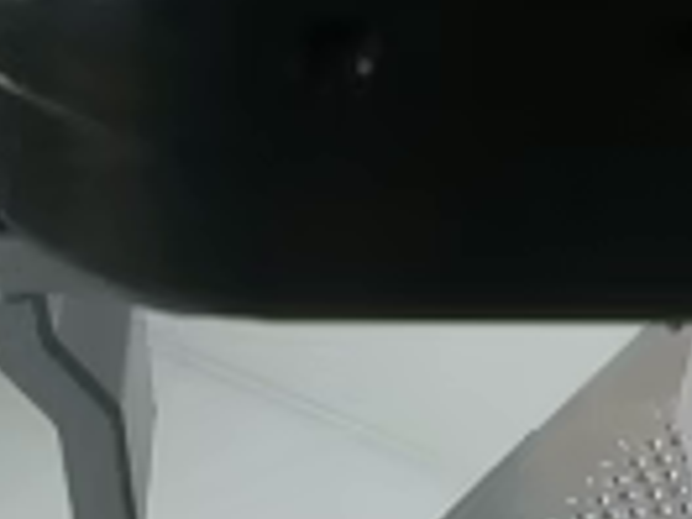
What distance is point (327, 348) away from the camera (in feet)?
6.523

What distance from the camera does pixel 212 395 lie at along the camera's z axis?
2.103 meters

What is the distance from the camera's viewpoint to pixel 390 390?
6.427 feet

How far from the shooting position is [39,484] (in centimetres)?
194.9
